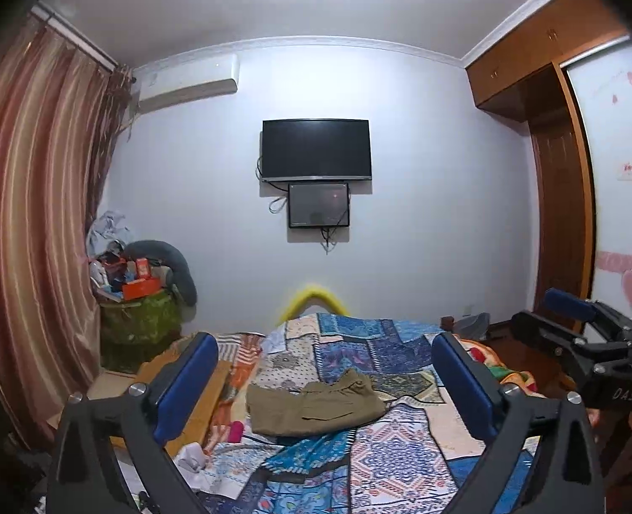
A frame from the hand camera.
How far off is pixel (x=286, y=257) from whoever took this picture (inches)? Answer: Approx. 68.5 inches
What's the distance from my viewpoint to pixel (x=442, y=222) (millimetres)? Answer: Approx. 1795 millimetres
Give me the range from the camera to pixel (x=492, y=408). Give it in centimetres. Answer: Approx. 6.7 centimetres
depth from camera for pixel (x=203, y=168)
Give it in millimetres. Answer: Approx. 1634 millimetres
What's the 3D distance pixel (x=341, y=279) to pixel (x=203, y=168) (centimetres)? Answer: Approx. 125.9 centimetres
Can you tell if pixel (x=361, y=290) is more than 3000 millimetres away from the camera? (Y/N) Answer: N
